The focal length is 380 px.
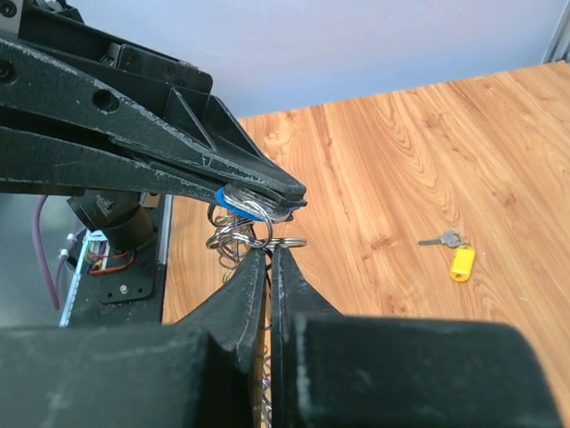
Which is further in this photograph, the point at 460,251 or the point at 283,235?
the point at 283,235

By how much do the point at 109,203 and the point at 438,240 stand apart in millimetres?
398

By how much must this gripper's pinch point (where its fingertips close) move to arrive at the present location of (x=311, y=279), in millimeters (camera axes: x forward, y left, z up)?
(321, -44, -63)

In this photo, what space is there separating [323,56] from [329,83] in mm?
55

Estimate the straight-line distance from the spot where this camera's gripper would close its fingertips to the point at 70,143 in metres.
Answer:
0.08

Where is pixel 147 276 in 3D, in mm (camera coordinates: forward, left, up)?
(486, 178, -81)

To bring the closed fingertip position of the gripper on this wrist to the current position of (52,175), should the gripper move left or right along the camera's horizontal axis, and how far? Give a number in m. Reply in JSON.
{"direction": "left", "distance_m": 0.076}

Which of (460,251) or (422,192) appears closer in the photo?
(460,251)

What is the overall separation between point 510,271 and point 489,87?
1.229ft

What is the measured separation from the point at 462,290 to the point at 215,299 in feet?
1.36

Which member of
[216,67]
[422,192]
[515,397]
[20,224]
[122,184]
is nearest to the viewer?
[515,397]

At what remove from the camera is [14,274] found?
0.52 metres

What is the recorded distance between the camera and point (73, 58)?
0.455 ft

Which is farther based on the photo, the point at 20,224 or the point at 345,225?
the point at 20,224

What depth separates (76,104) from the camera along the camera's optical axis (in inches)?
5.20

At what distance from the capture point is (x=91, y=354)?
32 mm

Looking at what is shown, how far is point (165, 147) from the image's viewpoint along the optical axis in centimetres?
14.1

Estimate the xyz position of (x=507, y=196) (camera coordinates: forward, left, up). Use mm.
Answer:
(519, -296, 23)

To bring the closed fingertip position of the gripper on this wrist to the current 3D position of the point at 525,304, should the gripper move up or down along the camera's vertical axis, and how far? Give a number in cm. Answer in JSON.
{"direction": "down", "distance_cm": 8.0}

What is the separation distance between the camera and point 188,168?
5.65 inches

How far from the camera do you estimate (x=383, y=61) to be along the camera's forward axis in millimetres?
707

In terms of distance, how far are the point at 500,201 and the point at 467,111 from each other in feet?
0.65

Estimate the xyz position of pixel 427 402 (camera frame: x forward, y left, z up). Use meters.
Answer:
(0.031, -0.011, -0.015)

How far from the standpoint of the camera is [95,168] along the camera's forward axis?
0.14 metres

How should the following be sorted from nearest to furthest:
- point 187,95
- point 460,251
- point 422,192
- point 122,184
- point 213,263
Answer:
point 122,184 → point 187,95 → point 460,251 → point 213,263 → point 422,192

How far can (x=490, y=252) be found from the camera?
46.7 cm

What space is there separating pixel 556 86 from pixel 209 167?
28.71 inches
